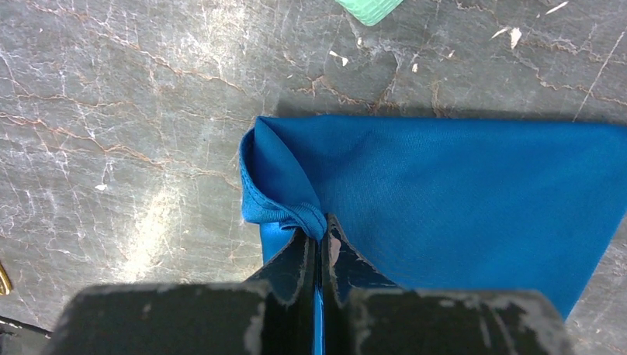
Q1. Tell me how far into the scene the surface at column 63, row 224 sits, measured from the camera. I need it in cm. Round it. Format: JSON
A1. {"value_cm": 21}

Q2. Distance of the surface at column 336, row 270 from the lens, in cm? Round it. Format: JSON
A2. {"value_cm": 9}

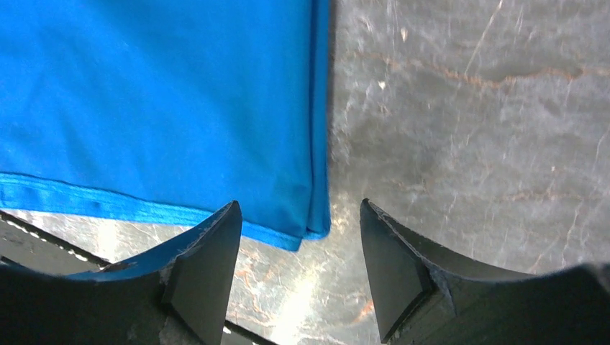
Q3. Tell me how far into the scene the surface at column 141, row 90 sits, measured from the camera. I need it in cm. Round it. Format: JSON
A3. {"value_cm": 18}

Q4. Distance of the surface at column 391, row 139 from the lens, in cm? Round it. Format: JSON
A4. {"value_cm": 16}

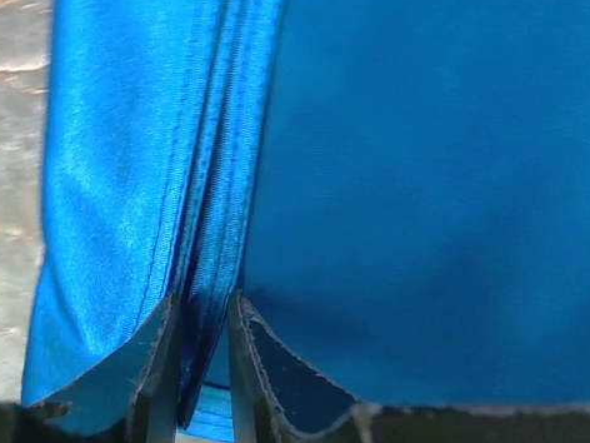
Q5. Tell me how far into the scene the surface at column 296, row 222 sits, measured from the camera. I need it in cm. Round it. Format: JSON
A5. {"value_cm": 15}

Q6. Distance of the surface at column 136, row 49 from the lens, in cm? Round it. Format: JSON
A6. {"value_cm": 14}

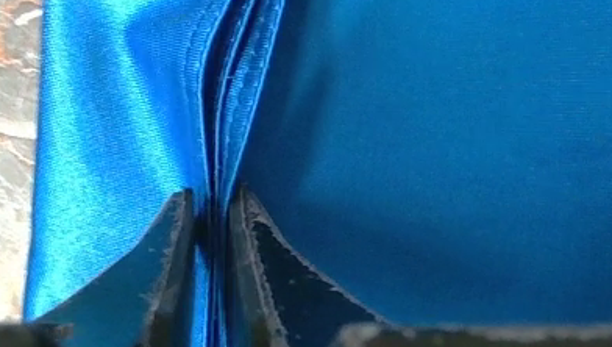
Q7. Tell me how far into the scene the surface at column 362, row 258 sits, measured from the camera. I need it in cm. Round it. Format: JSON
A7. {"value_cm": 15}

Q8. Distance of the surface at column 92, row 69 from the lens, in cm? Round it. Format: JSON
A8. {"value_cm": 16}

